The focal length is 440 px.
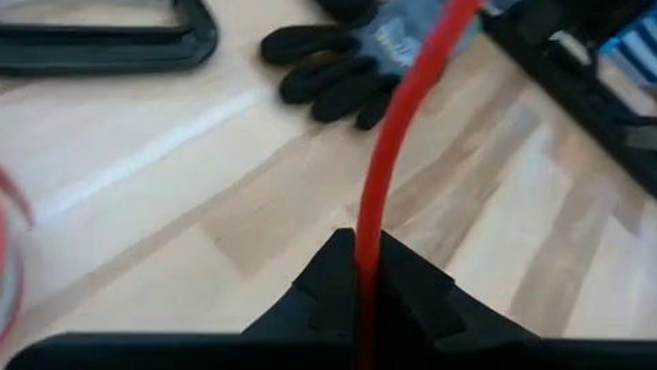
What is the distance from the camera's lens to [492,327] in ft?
0.202

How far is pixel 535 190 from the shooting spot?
0.381 m

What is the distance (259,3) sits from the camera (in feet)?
1.133

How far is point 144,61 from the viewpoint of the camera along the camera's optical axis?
0.262 metres

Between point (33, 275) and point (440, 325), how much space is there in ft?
0.660

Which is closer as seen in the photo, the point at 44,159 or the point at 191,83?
the point at 44,159

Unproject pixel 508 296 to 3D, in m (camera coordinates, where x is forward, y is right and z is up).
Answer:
(0.312, 0.125, -0.077)

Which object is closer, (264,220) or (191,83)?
(264,220)

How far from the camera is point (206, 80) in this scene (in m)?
0.287

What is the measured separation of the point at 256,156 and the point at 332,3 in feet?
0.537

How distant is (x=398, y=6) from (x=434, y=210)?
19.3cm

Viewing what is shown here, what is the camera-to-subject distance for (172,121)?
0.262 metres

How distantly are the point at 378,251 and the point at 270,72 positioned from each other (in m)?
0.250

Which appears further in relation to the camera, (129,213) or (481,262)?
(481,262)

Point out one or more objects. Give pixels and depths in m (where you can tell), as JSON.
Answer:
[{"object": "black C-clamp", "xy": [61, 35], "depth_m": 0.243}, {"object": "red wire", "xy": [362, 270]}, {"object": "grey glove", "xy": [366, 48], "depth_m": 0.345}]

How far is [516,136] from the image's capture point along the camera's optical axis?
16.09 inches

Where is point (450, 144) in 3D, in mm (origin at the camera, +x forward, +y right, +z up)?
(362, 99, 33)

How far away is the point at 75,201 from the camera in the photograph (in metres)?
0.216
